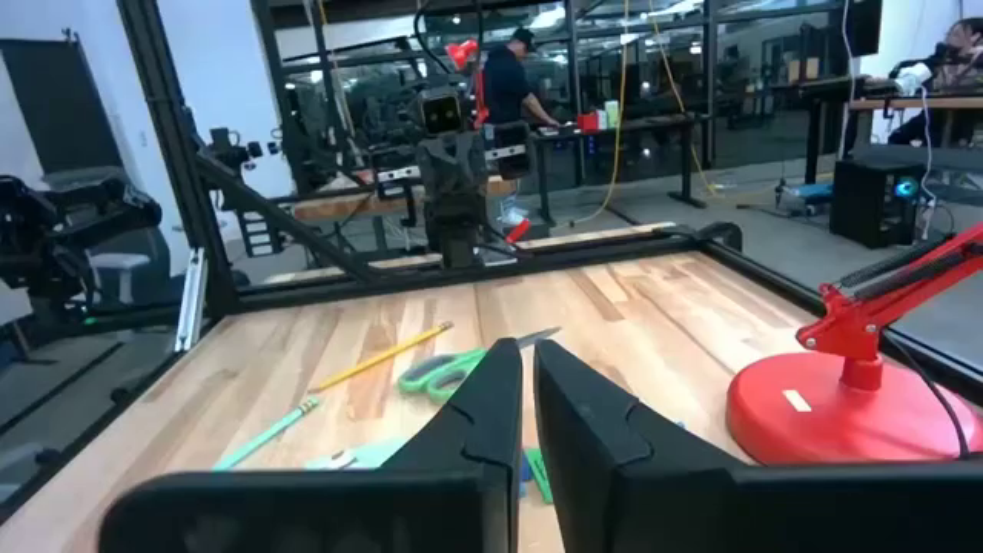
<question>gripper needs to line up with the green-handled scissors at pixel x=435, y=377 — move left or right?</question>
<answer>left</answer>
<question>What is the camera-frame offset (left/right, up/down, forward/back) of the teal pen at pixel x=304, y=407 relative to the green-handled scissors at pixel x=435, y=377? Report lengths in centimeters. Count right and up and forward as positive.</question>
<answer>-12.2, -2.7, -1.0</answer>
